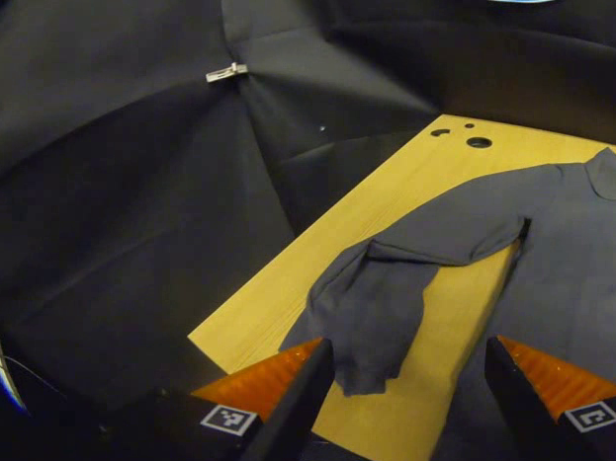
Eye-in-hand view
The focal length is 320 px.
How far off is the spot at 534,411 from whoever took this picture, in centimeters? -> Close to 6.9 centimeters.
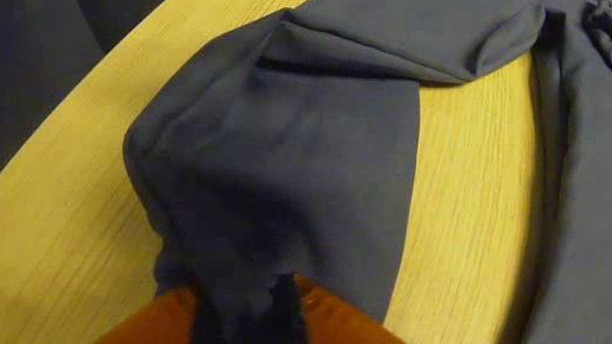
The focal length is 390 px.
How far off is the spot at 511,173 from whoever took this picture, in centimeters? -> Close to 17.7 centimeters.
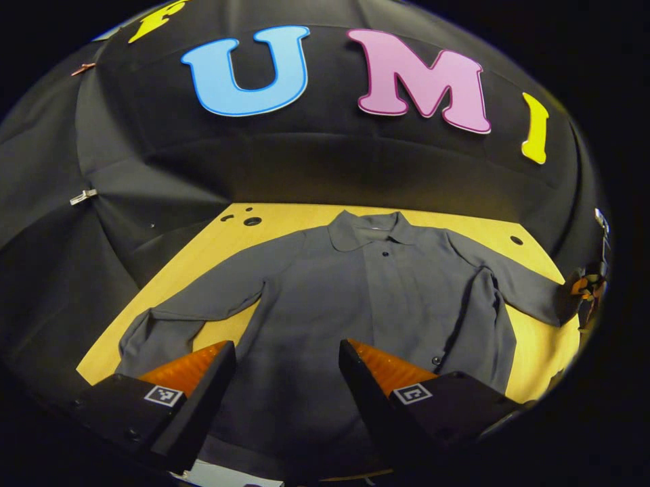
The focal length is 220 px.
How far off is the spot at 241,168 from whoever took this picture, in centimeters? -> Close to 56.6 centimeters.
